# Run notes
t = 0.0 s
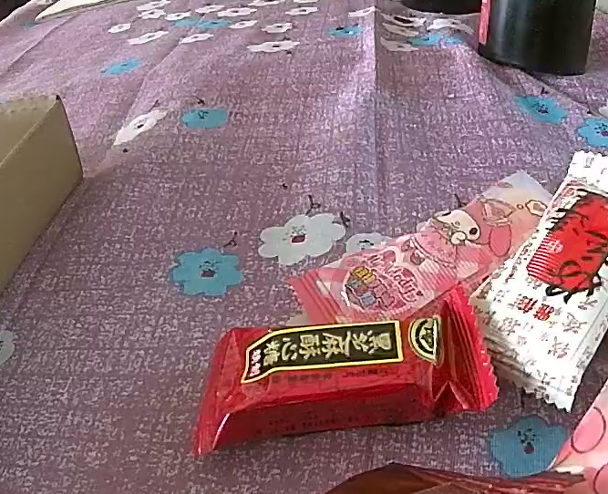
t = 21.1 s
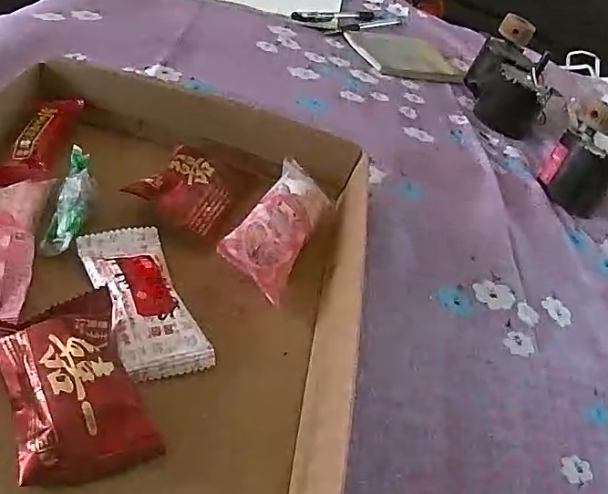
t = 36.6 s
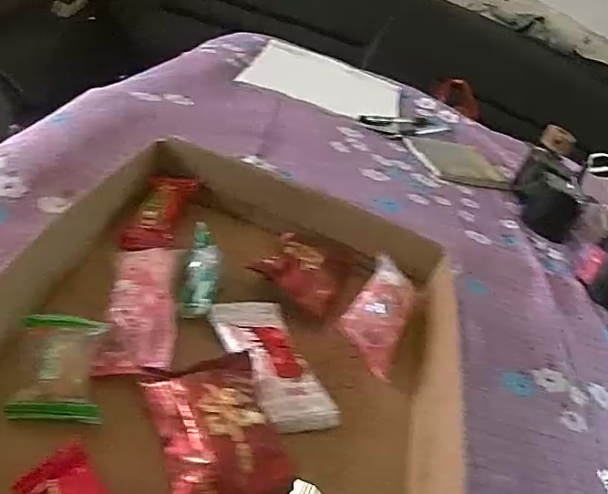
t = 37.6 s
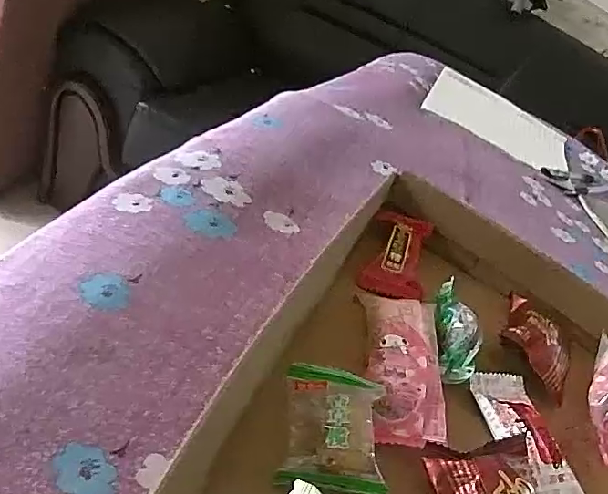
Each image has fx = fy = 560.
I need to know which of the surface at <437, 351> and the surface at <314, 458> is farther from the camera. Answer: The surface at <437, 351>.
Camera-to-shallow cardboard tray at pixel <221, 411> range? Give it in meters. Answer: Around 0.169 m.
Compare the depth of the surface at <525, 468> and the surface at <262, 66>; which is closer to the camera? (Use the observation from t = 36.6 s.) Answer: The surface at <525, 468>.
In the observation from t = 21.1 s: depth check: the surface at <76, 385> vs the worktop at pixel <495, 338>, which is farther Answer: The worktop at pixel <495, 338>.
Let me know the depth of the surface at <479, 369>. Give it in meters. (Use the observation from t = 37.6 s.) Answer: Around 0.268 m.
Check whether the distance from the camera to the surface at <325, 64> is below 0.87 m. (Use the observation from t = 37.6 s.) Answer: No.
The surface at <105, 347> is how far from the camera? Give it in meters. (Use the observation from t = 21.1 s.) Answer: Around 0.195 m.
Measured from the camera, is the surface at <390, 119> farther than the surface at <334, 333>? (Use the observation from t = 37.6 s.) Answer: Yes.
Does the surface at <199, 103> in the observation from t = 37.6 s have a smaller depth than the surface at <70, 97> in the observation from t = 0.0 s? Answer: No.
